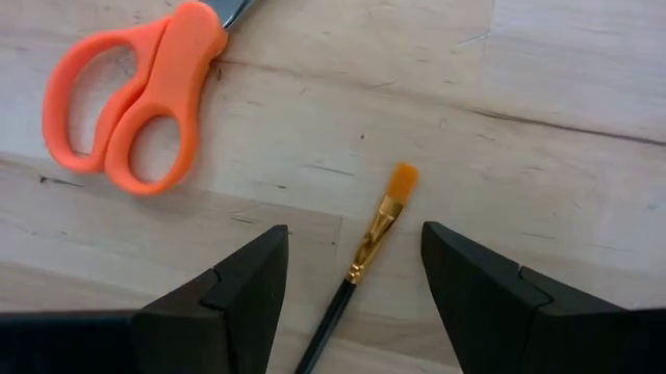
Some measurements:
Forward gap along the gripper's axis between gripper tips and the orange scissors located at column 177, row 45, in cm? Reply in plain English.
The forward distance from the fingertips along the approach axis to the orange scissors located at column 177, row 45 is 2.1 centimeters.
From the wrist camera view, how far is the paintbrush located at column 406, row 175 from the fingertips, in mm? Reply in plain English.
The distance from the fingertips to the paintbrush located at column 406, row 175 is 26 millimeters.
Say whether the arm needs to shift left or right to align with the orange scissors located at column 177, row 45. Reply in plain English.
With respect to the fingers, the orange scissors located at column 177, row 45 is located on the left.
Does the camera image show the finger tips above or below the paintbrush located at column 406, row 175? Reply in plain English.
The finger tips appear below the paintbrush located at column 406, row 175 in the camera image.
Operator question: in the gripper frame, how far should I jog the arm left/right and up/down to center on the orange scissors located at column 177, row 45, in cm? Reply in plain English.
The in-plane displacement from the gripper axis to the orange scissors located at column 177, row 45 amounts to 6.0 centimeters to the left and 5.9 centimeters up.
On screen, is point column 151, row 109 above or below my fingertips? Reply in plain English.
Point column 151, row 109 appears above the fingertips in the camera image.
